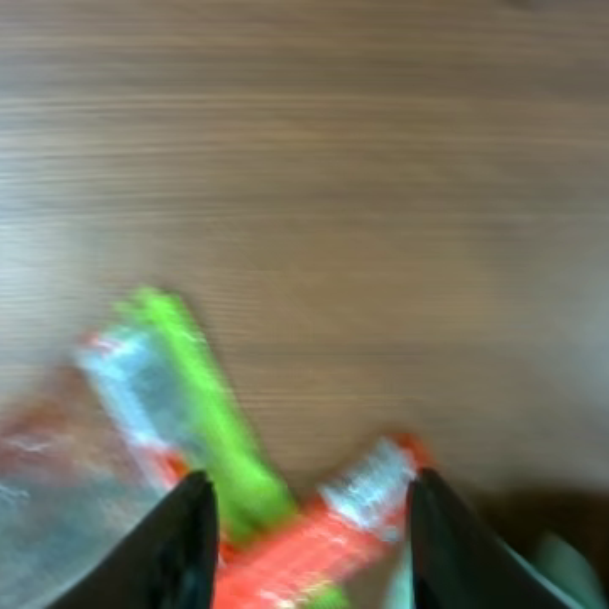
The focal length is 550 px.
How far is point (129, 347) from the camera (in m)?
0.204
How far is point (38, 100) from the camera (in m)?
0.193
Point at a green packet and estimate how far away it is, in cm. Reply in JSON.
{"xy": [148, 362], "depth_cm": 20.5}
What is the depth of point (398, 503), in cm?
21.9
